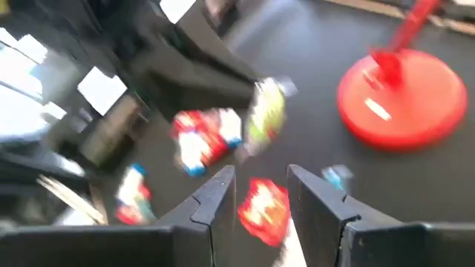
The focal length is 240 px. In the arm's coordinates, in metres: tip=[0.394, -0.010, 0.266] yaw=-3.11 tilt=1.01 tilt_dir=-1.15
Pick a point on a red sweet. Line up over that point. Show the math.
Red sweet: at (264, 208)
Where the gripper would land: (359, 242)
Offset right in the picture ≈ -0.121 m
Offset up in the picture ≈ 0.054 m
Picture right, in the arm's axes = (cos(yaw), sin(yaw)) = (cos(-3.11), sin(-3.11)) = (-1.000, -0.032)
Picture up, in the arm's axes = (-sin(yaw), cos(yaw)) = (0.032, -1.000)
Move = offset right × picture right + offset up × picture up = -0.121 × (-1.000, -0.032) + 0.054 × (0.032, -1.000) = (0.123, -0.050) m
New position = tip + move = (0.394, -0.010) + (0.123, -0.050) = (0.517, -0.060) m
Distance to move = √(0.123² + (-0.050)²) = 0.133 m
Already lined up (within 0.02 m)? 0.133 ≥ 0.02, so no
